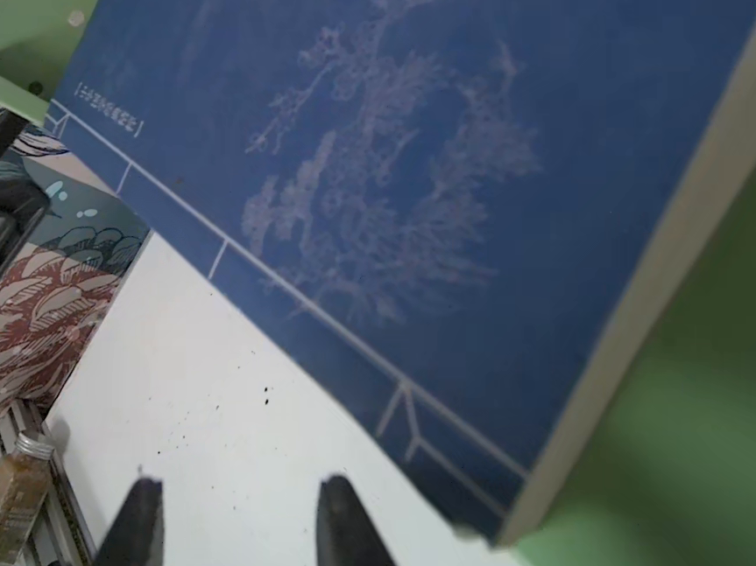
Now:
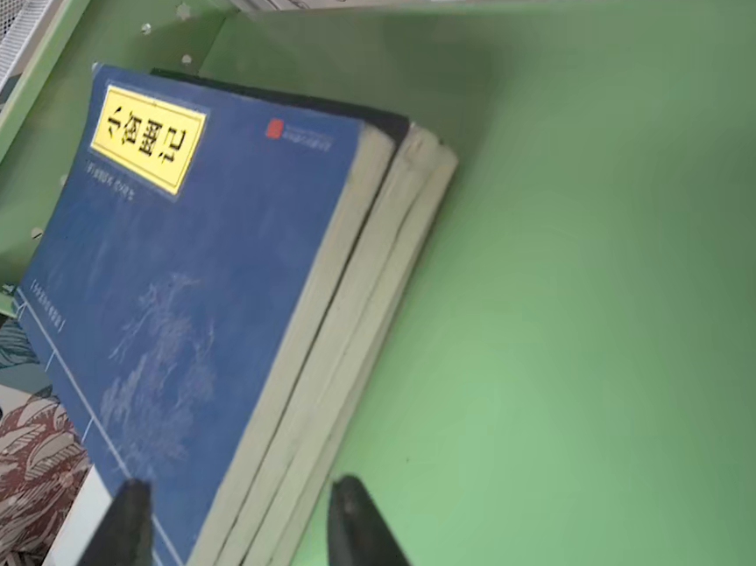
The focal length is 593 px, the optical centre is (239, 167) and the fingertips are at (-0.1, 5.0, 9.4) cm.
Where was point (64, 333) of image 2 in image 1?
[145, 138]
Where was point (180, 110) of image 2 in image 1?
out of view
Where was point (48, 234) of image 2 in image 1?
[97, 19]
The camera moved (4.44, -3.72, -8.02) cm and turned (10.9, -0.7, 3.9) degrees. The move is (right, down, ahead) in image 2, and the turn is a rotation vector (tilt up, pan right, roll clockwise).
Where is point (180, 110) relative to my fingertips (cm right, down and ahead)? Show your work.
In image 1: out of view, so can't triangulate
Estimated depth ≈ 23.5 cm
Right of the camera ≈ -2.3 cm
Down from the camera ≈ -2.1 cm
Offset = (right, down, depth) − fingertips = (-2.3, -2.1, 23.5) − (-0.1, 5.0, 9.4) = (-2.2, -7.1, 14.1) cm
If I closed now, would that point be between the fingertips? no
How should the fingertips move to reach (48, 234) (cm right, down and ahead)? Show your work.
In image 1: (97, 19)
Lens distortion: small, but non-square pixels can throw off triangulation
Estimated depth ≈ 29.6 cm
Right of the camera ≈ -9.5 cm
Down from the camera ≈ 3.1 cm
Offset = (right, down, depth) − fingertips = (-9.5, 3.1, 29.6) − (-0.1, 5.0, 9.4) = (-9.4, -1.9, 20.2) cm
If I closed now, would that point be between the fingertips? no
